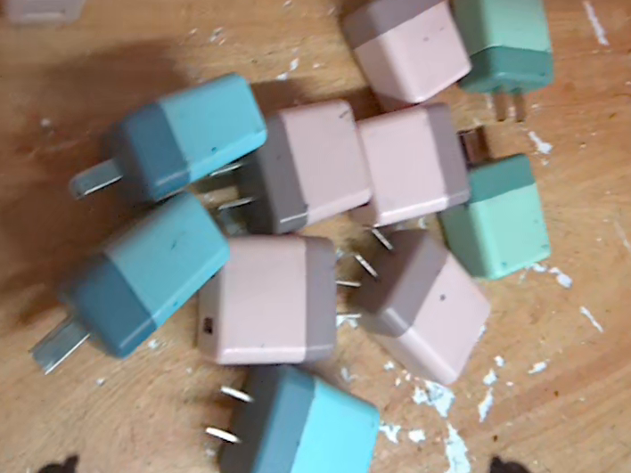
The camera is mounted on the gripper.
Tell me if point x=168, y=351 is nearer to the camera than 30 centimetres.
Yes.
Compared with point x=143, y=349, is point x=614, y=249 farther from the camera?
Yes.
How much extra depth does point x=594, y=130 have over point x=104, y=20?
About 13.3 centimetres.
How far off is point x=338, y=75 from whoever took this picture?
About 25.8 centimetres.
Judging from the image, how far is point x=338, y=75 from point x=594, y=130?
About 16.7 centimetres.
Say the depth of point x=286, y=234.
About 21.9 centimetres.
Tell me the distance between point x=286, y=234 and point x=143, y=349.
About 6.2 centimetres.
